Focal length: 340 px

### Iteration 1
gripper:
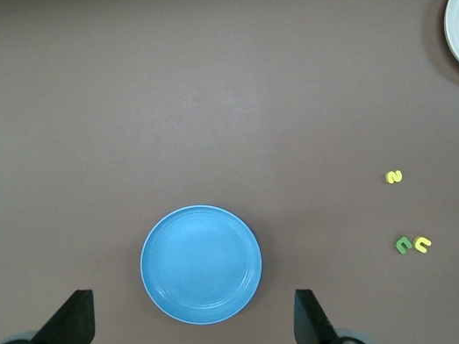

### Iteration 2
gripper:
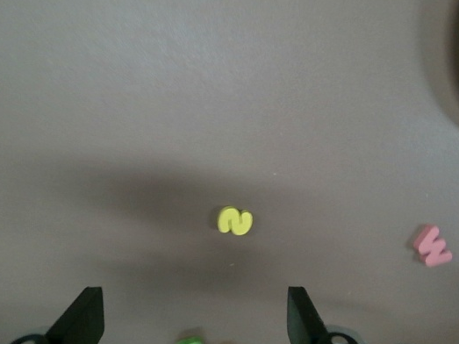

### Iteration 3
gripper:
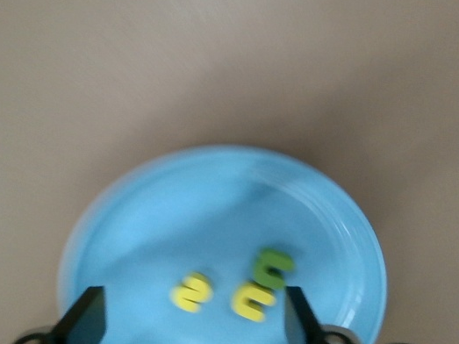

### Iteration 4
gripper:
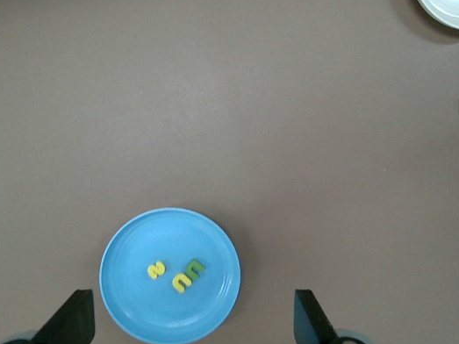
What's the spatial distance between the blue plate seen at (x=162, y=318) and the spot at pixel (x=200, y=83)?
13.7 inches

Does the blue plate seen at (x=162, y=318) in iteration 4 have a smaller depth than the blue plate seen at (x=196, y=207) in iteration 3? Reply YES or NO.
NO

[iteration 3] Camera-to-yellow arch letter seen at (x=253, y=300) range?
9.0 inches

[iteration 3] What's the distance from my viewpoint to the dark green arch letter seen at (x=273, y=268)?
8.8 inches

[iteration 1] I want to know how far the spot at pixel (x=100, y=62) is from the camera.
21.9 inches

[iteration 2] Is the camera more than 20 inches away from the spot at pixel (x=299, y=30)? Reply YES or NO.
NO

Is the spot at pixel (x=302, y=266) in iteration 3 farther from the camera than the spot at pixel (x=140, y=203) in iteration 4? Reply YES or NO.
NO

